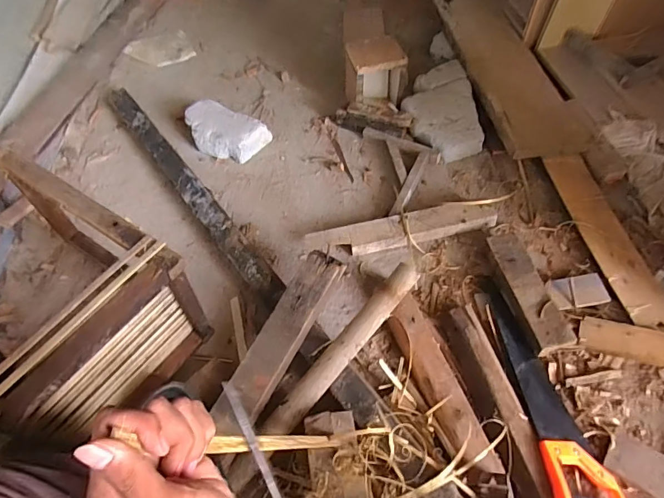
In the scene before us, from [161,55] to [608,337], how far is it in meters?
1.40

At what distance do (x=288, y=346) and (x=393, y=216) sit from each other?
362 millimetres

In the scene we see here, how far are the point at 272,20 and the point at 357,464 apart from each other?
4.577ft

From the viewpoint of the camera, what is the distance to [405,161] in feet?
3.31

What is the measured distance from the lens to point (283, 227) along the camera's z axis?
965mm

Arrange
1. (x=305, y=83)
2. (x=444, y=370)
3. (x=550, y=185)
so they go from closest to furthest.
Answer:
(x=444, y=370), (x=550, y=185), (x=305, y=83)

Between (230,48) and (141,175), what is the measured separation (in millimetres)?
546

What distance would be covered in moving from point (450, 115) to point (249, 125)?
1.619 ft

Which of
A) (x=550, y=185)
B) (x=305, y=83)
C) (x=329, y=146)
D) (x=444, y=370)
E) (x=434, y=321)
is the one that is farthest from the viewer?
(x=305, y=83)

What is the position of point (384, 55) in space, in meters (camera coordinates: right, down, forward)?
(0.127, -0.468, 1.034)

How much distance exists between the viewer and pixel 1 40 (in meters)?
1.30

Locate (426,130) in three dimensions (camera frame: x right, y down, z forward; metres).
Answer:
(0.226, -0.283, 1.022)

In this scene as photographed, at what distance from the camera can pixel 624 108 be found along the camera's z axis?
101.9 cm

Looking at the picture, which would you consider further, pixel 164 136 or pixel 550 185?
pixel 164 136

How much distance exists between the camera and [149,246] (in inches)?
23.68

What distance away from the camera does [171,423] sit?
0.890ft

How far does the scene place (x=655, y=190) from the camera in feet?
2.96

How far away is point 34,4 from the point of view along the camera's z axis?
1392 millimetres

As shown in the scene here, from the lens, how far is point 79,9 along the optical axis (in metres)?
1.44

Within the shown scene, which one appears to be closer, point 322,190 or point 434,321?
point 434,321

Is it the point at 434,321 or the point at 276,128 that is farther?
the point at 276,128

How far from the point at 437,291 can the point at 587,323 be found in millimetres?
272

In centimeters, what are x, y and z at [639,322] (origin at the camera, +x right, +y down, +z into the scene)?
(55.3, 13.2, 77.2)
